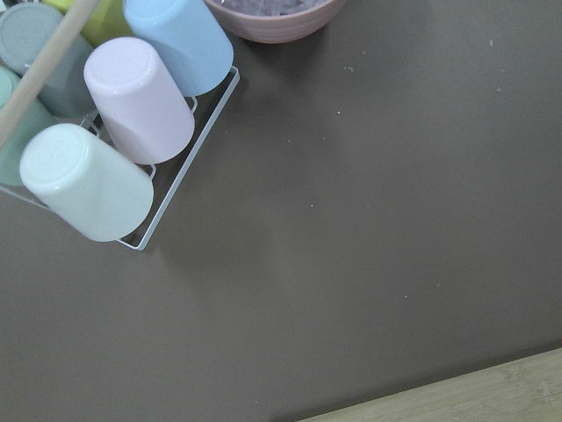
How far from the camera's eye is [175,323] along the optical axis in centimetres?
42.0

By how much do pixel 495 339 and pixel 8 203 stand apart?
53.7 cm

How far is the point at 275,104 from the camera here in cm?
46.5

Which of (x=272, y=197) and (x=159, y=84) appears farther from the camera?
(x=272, y=197)

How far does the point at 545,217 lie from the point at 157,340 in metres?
0.423

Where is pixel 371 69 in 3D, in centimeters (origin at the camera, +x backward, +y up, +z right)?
(-47.0, 16.6, 10.3)

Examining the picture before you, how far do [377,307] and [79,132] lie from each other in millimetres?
312

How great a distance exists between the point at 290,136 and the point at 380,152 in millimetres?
101

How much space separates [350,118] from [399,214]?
12.1cm

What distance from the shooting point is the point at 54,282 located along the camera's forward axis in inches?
17.09

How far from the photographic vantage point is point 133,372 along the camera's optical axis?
41.2 centimetres

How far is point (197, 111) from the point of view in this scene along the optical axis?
0.465 m

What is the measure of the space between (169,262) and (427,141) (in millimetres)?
308

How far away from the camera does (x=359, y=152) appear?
45.0cm

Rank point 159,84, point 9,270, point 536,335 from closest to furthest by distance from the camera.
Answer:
point 159,84 < point 536,335 < point 9,270

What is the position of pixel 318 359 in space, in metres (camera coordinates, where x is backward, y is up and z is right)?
(-0.407, -0.145, 0.037)

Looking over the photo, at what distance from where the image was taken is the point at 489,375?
1.256ft

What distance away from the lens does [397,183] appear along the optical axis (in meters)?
0.441

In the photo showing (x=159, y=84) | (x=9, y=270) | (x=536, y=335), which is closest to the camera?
(x=159, y=84)

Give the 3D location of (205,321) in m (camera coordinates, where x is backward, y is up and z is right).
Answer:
(-0.419, -0.111, -0.078)

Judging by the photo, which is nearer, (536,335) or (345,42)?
(536,335)

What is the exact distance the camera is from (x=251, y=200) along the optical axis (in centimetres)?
44.3

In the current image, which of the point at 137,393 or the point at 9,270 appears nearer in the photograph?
the point at 137,393
